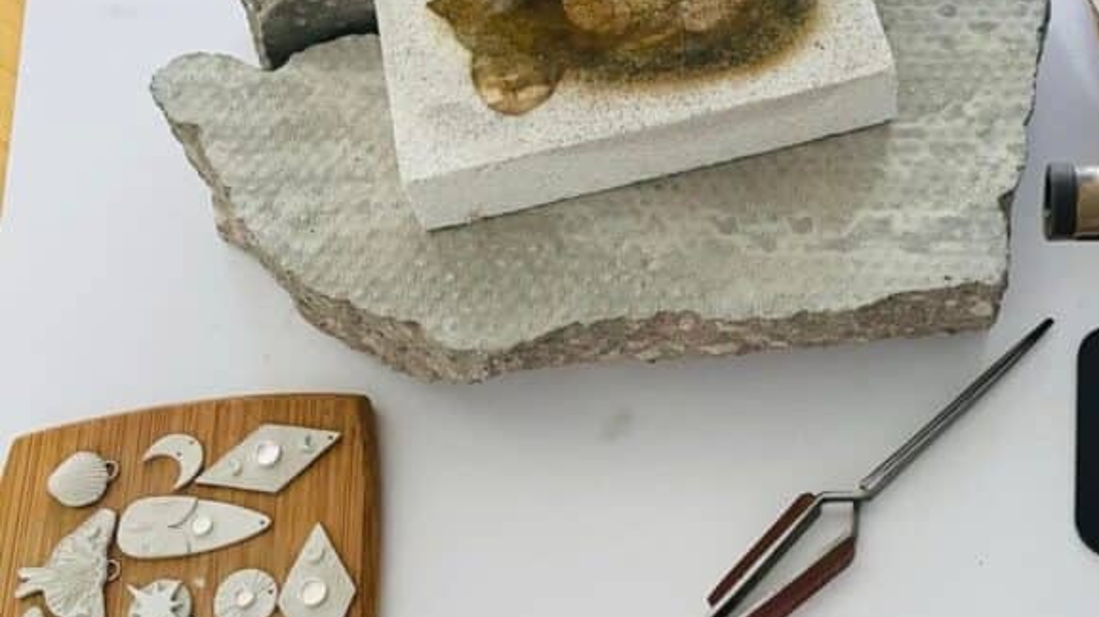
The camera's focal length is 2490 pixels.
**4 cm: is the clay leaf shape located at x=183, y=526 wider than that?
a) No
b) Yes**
a

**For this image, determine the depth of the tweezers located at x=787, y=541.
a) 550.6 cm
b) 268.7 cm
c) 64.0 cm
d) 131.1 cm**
c

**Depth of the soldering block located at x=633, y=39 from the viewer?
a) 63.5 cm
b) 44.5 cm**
a

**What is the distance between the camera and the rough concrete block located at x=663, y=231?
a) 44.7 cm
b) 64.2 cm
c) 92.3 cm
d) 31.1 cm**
b

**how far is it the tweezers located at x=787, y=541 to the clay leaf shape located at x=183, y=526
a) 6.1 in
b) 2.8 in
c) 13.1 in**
a

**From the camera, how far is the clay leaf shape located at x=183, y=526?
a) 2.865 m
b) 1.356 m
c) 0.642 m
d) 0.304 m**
c

